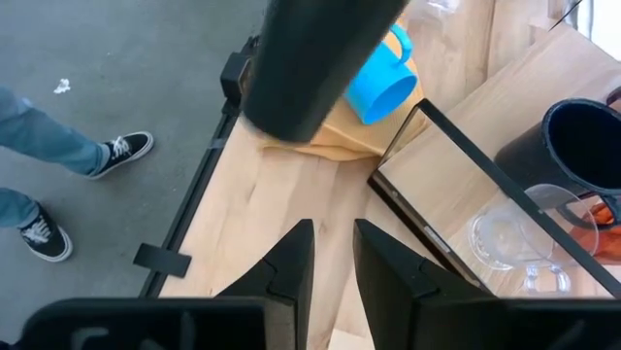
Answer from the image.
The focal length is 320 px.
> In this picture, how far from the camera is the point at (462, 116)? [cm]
40.5
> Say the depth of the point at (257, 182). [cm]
40.1
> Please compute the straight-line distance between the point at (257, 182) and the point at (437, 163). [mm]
222
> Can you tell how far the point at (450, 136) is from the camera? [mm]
237
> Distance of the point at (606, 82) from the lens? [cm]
44.4
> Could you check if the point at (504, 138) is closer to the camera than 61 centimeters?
yes
